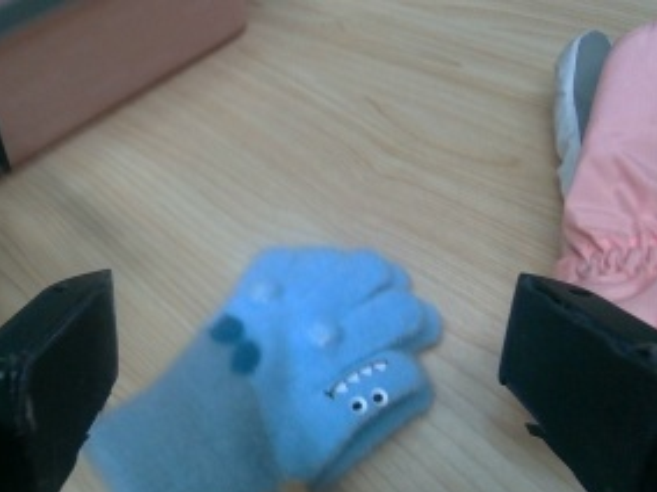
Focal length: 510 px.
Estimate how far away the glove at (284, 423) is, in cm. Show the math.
True size ≈ 6.9 cm
Endpoints: (207, 328), (331, 481)
Apparent size = √((331 - 207)² + (481 - 328)²) = 197 px
Distance = focal length · true size / apparent size = 510 · 6.9 / 197 = 17.9 cm
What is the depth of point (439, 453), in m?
0.170
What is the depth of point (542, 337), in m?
0.084
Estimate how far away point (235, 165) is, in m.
0.284
